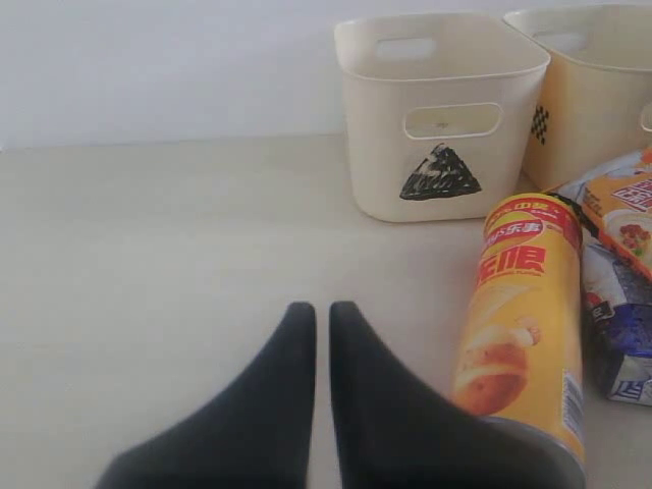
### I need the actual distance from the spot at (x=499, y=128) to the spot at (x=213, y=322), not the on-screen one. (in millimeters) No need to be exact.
about 278 mm

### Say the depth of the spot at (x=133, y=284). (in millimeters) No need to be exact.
about 423 mm

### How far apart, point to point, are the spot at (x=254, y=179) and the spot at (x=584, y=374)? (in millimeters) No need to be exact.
about 383 mm

